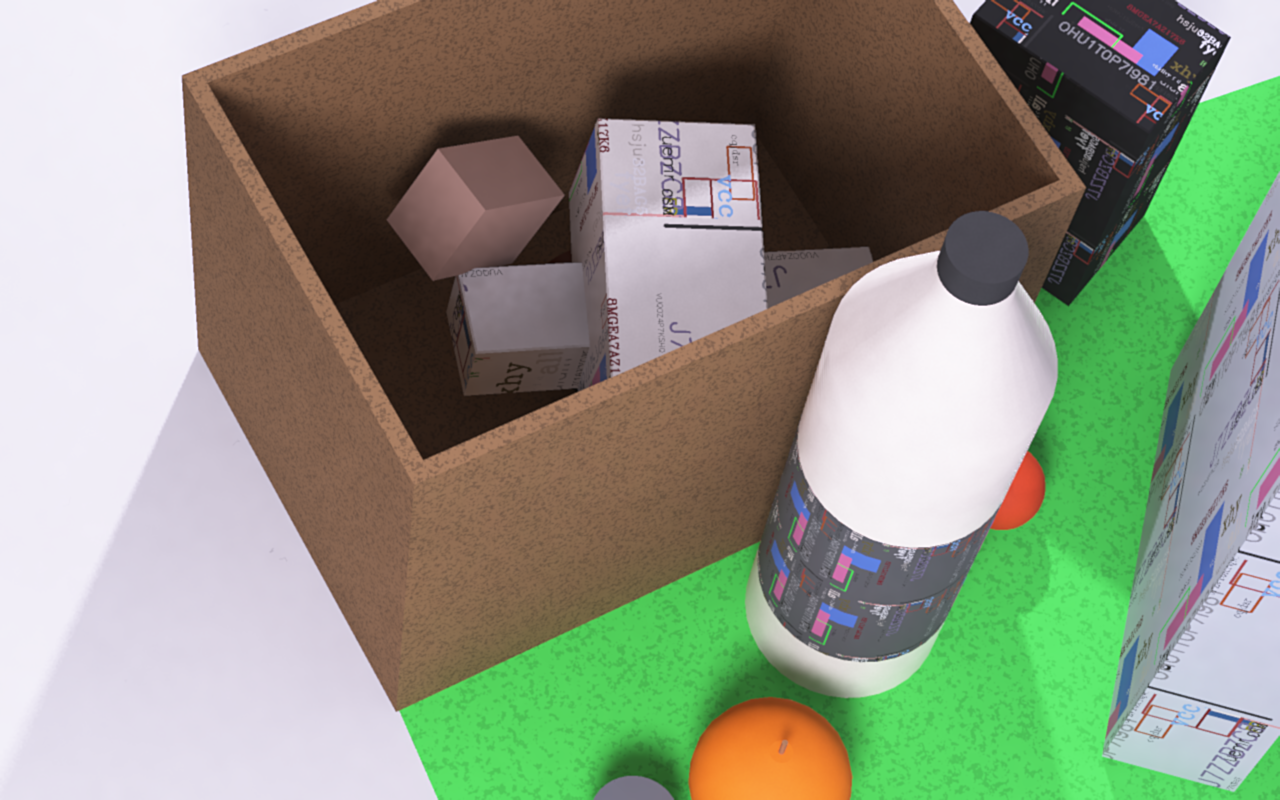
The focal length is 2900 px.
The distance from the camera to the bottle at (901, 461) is 1.08 meters.
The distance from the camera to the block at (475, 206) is 1.21 meters.
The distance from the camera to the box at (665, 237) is 1.22 meters.
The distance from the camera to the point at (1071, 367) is 1.37 meters.
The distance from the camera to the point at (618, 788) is 1.22 meters.
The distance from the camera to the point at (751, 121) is 1.40 meters.
